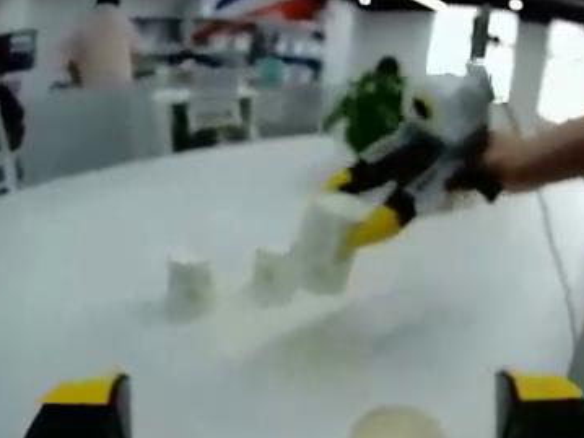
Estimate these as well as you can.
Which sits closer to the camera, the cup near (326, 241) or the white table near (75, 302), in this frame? the cup
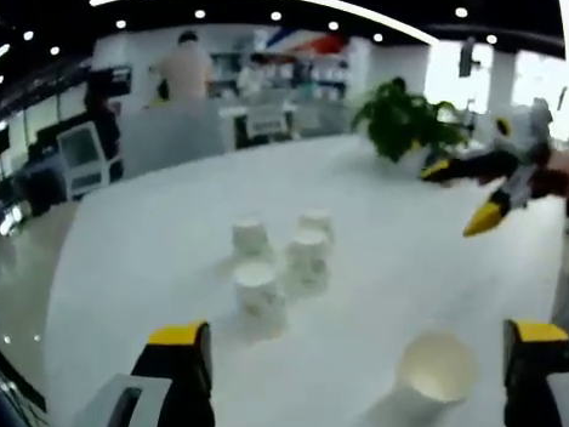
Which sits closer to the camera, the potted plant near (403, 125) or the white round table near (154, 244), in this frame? the white round table
